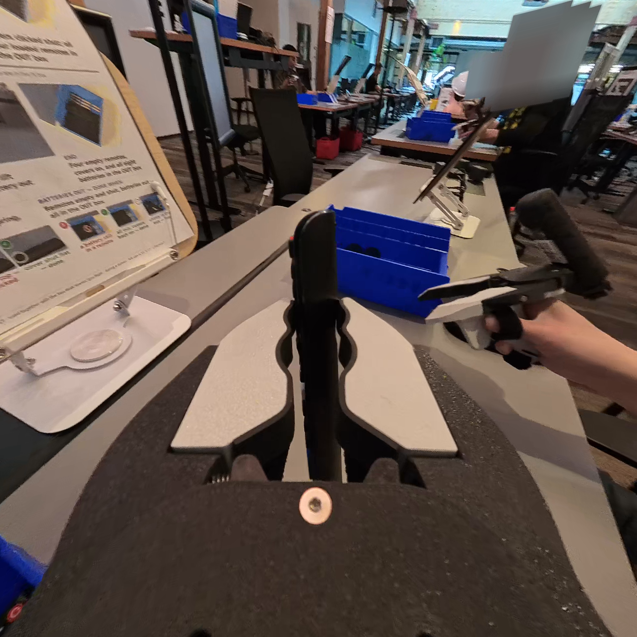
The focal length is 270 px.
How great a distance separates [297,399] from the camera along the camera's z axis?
14.28 inches

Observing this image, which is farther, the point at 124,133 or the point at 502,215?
the point at 502,215

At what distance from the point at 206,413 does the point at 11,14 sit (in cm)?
41.0

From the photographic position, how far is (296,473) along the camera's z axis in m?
0.295

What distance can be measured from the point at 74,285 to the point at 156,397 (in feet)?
0.944

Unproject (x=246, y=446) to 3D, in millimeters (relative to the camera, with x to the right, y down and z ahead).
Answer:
(-17, 31, 64)

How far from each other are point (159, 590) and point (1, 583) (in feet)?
0.986

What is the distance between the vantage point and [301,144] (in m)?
1.479

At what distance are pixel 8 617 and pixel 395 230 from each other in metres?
0.722

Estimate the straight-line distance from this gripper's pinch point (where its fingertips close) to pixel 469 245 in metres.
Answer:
0.869

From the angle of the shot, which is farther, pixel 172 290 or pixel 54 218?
pixel 172 290

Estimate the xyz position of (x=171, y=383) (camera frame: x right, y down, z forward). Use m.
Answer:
(-0.043, 0.019, 0.079)

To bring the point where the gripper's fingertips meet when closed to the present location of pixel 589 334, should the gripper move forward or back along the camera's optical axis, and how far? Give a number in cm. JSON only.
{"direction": "forward", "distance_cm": 12.2}

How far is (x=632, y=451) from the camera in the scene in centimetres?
45.7

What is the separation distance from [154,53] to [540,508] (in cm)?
623.3

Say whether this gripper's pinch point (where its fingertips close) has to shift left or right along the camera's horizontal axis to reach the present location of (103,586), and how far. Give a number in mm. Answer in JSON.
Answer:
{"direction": "left", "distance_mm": 31}

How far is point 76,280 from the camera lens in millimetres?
272

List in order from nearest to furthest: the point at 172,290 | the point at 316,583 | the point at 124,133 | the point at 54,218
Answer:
the point at 316,583
the point at 54,218
the point at 124,133
the point at 172,290

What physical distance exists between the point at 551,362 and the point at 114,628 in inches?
14.49

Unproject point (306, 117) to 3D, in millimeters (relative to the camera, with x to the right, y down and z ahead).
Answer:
(-173, -2873, 3816)

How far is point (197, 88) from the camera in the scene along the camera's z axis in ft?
6.643

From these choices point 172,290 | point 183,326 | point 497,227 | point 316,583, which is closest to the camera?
point 316,583

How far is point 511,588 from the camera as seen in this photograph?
1.60 inches

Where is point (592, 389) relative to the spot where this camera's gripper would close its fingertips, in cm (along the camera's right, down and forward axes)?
(28.4, 8.1, 13.1)

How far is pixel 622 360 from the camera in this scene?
25.4 cm

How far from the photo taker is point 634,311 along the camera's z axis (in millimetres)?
1795

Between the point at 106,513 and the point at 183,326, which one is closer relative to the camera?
the point at 106,513
